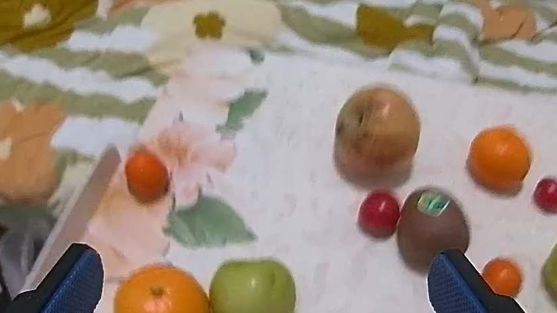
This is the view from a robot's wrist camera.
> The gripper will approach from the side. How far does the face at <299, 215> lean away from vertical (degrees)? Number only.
90
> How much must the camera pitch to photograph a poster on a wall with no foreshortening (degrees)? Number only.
48
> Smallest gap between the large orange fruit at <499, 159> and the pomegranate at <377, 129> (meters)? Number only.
0.06
